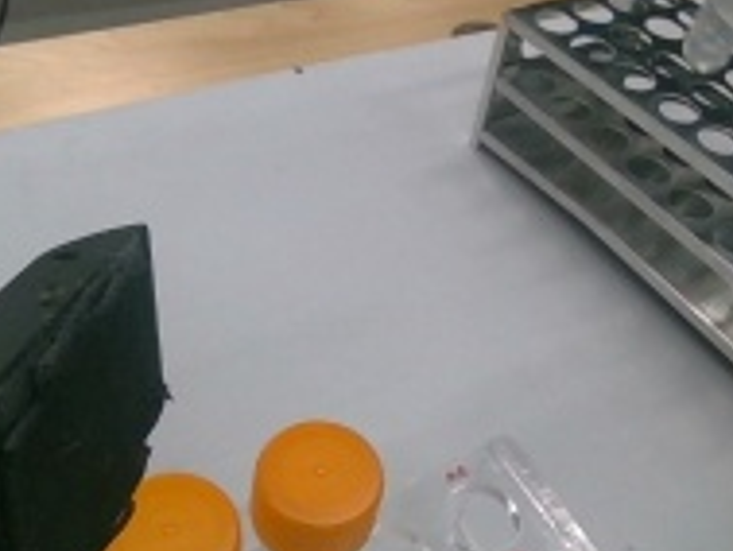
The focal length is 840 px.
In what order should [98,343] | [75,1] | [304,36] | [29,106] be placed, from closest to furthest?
[98,343]
[29,106]
[304,36]
[75,1]

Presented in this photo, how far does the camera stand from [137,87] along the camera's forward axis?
446mm

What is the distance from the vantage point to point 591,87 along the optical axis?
335 millimetres

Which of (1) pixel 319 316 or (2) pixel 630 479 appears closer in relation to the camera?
(2) pixel 630 479

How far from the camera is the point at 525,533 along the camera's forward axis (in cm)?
18.7

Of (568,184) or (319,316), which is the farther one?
(568,184)

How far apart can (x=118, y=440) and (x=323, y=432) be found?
0.060 m

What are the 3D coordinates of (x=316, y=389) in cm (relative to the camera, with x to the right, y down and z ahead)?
(-1.7, 4.0, 29.7)

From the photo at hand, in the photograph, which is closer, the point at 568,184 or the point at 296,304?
the point at 296,304

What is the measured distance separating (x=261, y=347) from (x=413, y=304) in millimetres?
63

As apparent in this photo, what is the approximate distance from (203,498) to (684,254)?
0.258 m

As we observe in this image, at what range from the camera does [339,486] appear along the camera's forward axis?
0.135 m

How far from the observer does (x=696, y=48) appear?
0.258 meters

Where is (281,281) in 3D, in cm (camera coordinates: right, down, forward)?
(-3.3, 0.2, 33.1)

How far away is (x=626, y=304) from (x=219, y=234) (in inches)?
6.68

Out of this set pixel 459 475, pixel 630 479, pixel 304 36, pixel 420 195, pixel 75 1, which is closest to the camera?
pixel 459 475

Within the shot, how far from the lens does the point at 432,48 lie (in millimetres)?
473

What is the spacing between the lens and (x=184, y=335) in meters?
0.306

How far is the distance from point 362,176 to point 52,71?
0.613 feet

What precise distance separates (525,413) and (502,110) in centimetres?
15.8

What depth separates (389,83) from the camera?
44.1 centimetres

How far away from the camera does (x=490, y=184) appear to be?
391 millimetres

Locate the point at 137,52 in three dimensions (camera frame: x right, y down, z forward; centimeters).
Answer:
(-12.7, -12.4, 47.0)
